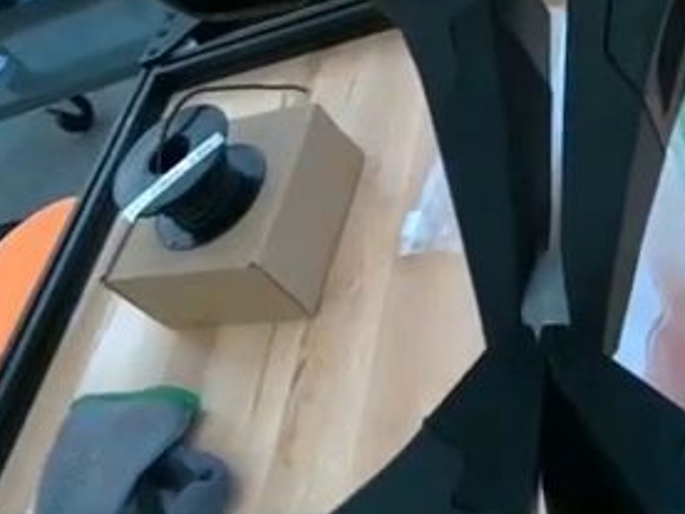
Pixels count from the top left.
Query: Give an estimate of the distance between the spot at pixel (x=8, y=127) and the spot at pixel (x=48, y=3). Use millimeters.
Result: The actual distance between the spot at pixel (x=8, y=127) and the spot at pixel (x=48, y=3) is close to 844 millimeters.
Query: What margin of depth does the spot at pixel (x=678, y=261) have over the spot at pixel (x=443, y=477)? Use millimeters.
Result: Seen from the camera, the spot at pixel (x=678, y=261) lies further off than the spot at pixel (x=443, y=477) by about 254 millimeters.
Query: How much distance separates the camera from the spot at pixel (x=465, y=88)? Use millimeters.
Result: In this image, the depth of the spot at pixel (x=465, y=88) is roughly 113 millimeters.
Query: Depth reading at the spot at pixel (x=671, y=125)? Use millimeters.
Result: The spot at pixel (x=671, y=125) lies at roughly 116 millimeters from the camera.
